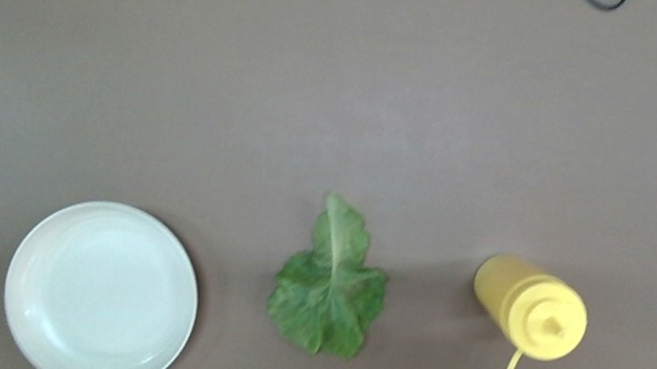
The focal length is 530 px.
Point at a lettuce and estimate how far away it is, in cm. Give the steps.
Position in the image: (326, 286)
Opposite edges: (297, 345), (368, 233)
Size in the image = sqrt((368 - 297)**2 + (345 - 233)**2) = 133 px
Real size ~ 14.2 cm
Depth = focal length * real size / size in the image = 530 * 14.2 / 133 = 56.6 cm
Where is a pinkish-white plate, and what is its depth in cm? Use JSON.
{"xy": [101, 297], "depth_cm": 56.1}
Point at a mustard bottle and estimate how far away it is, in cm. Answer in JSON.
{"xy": [532, 308], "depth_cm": 40.4}
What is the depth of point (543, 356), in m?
0.410
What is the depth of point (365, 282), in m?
0.560
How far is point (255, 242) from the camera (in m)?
0.567
